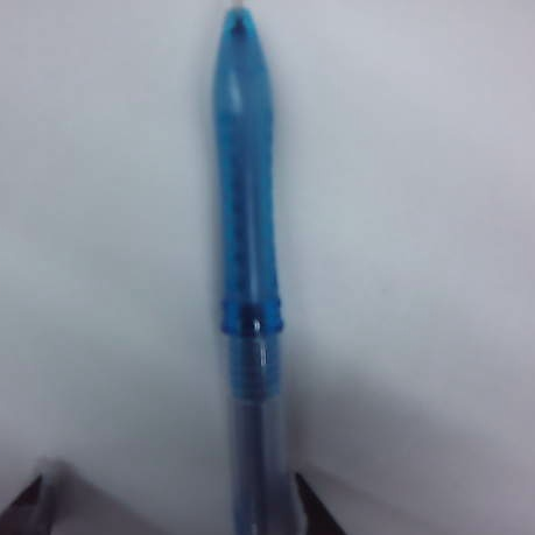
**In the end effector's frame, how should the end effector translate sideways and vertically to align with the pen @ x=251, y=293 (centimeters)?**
Move 1.6 cm right and 3.0 cm up.

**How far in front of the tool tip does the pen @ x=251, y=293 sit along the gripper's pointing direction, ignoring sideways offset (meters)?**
Something like 0.017 m.

